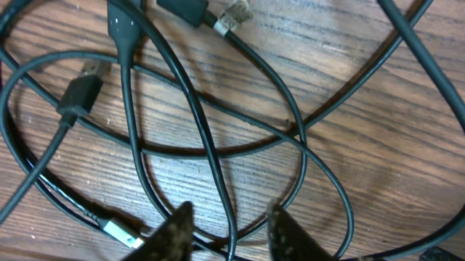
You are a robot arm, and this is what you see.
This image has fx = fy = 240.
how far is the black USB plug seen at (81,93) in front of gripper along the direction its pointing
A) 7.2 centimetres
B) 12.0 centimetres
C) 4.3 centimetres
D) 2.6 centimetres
D) 2.6 centimetres
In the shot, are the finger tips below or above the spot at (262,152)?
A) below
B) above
A) below
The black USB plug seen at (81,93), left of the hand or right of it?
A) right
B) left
B) left
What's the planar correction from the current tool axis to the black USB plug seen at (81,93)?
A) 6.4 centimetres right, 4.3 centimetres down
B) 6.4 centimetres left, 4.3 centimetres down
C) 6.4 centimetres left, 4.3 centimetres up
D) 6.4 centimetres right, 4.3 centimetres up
C) 6.4 centimetres left, 4.3 centimetres up
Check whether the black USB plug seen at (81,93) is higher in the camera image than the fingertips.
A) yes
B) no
A) yes
